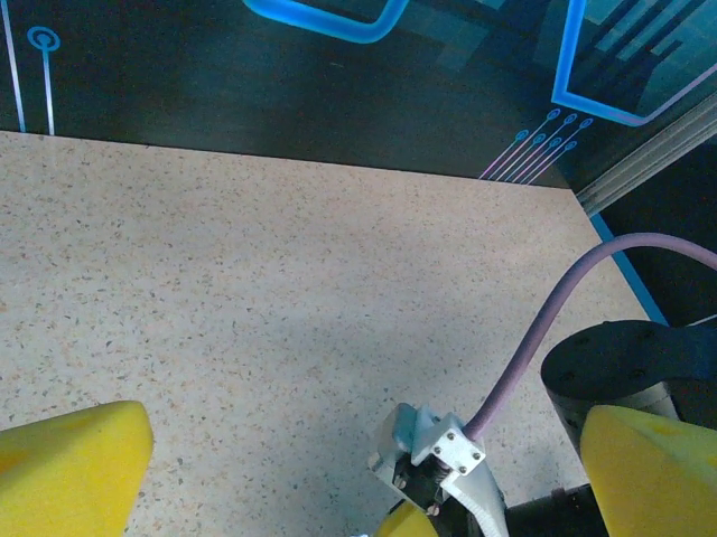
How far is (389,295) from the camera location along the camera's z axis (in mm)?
430

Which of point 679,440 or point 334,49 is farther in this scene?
point 334,49

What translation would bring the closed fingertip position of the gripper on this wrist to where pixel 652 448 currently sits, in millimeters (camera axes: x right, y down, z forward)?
(48, -4, -20)

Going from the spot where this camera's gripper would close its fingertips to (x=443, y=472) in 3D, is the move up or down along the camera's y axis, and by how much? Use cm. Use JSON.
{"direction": "down", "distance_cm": 5.7}

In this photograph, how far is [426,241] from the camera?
1.635 feet

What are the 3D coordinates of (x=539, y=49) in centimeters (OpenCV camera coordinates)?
(18.2, -22.0, 43.5)

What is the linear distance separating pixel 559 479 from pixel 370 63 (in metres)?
0.43

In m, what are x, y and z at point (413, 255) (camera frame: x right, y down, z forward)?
(0.060, -0.013, 0.476)

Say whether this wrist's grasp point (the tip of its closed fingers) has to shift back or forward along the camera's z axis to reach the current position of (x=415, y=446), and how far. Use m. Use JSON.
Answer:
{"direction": "forward", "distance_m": 0.113}

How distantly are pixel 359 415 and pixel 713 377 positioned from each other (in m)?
0.25

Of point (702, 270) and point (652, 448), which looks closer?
point (652, 448)

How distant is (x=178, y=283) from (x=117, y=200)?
86 millimetres

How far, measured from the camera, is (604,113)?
572 mm

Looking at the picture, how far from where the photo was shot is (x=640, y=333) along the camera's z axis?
0.621 ft

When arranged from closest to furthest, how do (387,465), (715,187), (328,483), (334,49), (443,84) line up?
1. (387,465)
2. (328,483)
3. (334,49)
4. (443,84)
5. (715,187)

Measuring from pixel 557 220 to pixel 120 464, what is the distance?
691 mm

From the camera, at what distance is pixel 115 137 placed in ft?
1.21

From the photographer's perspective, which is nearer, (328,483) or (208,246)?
(328,483)

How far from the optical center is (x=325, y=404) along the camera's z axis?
1.124 feet

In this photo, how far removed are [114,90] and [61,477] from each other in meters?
0.34

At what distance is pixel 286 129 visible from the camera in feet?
1.39

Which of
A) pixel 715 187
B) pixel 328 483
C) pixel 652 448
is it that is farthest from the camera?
pixel 715 187

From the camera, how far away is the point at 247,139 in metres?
0.42

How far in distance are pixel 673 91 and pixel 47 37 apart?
2.272 ft

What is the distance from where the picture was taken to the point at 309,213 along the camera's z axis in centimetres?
43.6

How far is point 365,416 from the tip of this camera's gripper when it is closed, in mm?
274

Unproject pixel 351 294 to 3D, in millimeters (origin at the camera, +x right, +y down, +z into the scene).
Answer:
(-7, 25, 409)
